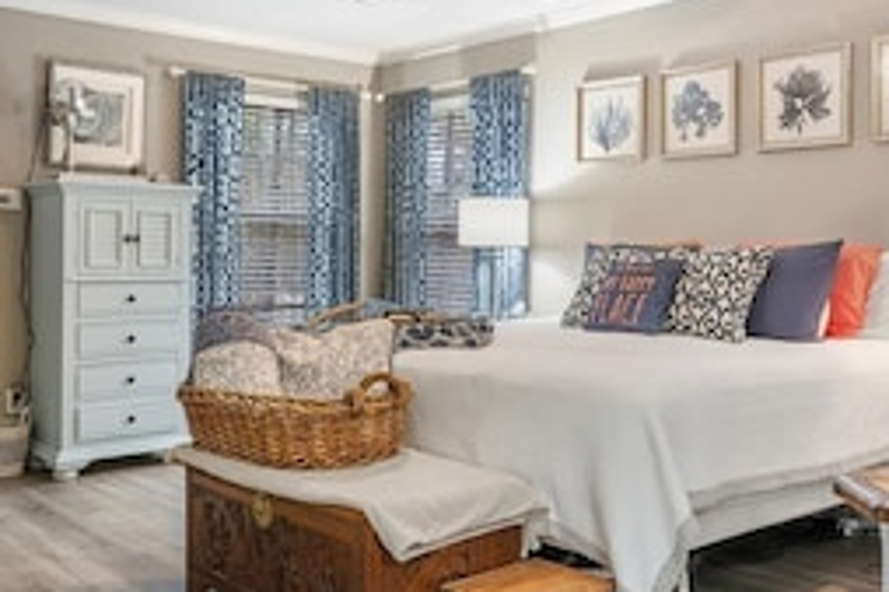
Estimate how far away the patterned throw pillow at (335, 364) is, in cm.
292.4
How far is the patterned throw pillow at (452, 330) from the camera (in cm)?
363.3
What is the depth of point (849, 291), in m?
3.92
